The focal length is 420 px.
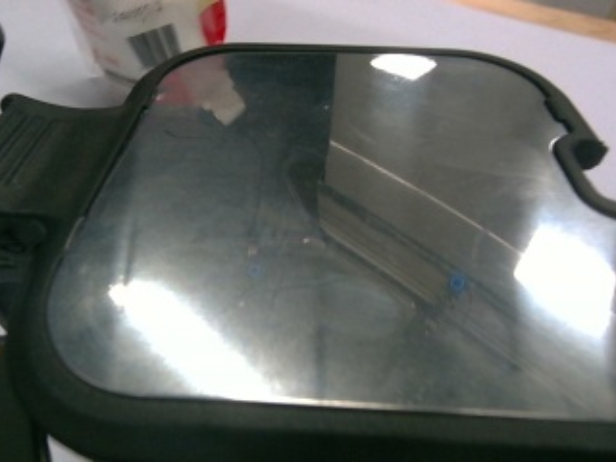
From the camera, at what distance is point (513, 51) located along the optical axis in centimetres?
28.3

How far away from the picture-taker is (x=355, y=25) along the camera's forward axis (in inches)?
12.50

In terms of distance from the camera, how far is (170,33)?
8.28 inches

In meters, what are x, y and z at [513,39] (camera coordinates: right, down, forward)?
(0.141, -0.132, 0.292)

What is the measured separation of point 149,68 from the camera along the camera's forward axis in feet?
0.714

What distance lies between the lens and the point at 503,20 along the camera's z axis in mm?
310

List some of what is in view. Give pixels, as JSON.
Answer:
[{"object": "lid", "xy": [368, 241]}]

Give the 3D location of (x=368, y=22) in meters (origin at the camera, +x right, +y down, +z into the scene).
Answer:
(0.046, -0.159, 0.319)

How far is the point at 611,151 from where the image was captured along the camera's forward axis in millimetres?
218

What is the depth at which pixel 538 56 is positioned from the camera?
0.907 feet

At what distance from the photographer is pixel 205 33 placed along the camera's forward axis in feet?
0.725
